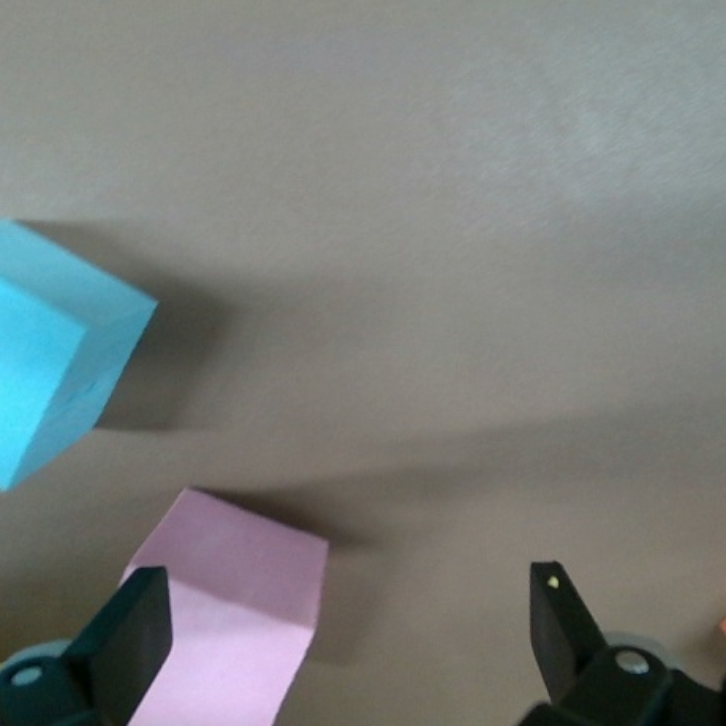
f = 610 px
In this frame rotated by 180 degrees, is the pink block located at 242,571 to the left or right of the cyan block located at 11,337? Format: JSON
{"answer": "left"}

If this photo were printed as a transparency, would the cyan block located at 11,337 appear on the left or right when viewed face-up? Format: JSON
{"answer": "left"}

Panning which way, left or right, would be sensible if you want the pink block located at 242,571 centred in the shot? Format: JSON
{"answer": "left"}

